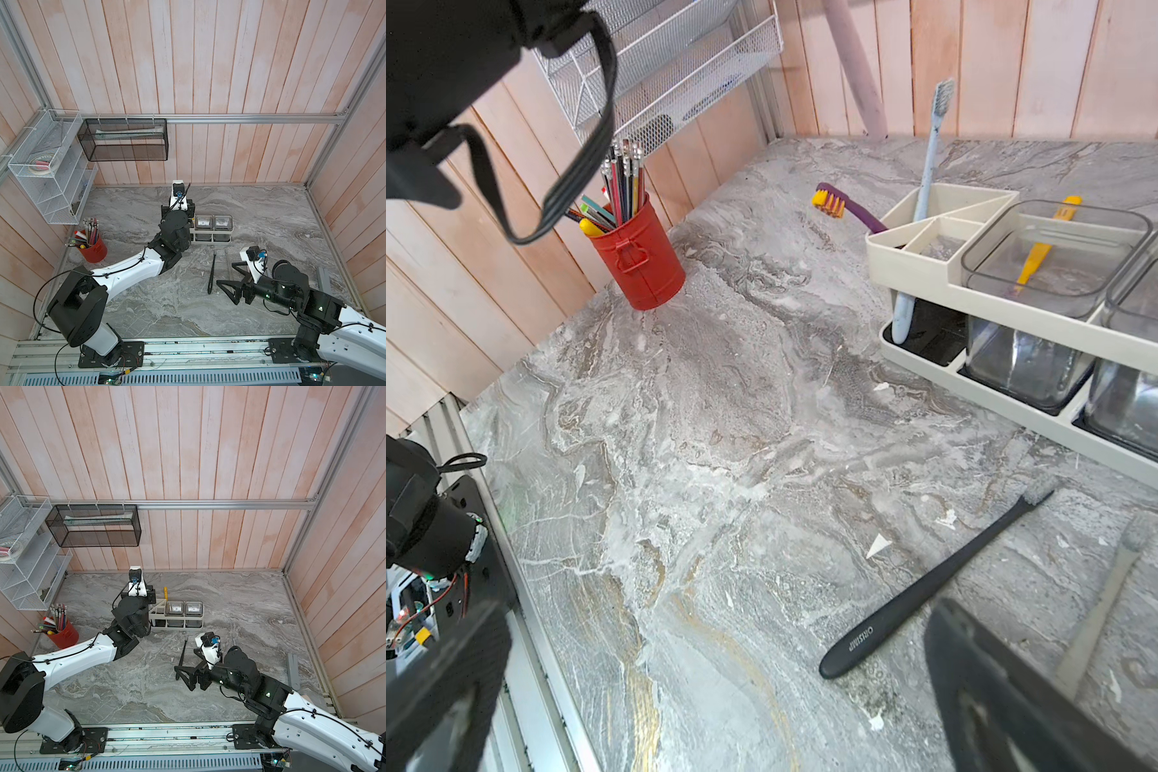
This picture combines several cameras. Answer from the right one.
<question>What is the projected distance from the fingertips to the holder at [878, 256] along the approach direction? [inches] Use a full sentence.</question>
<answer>The fingertips would draw level with the holder at [878, 256] after a forward move of 10.4 in.</answer>
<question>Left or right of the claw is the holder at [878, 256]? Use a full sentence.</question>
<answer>To grasp the holder at [878, 256], the jaws have to slide right.</answer>
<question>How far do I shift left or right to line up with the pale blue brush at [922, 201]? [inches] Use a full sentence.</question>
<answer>The side-to-side move that centers the gripper on the pale blue brush at [922, 201] is 5.9 in right.</answer>
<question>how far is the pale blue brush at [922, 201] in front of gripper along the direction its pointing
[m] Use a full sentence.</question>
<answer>Measured along the approach axis, the fingertips are short of the pale blue brush at [922, 201] by 0.282 m.</answer>
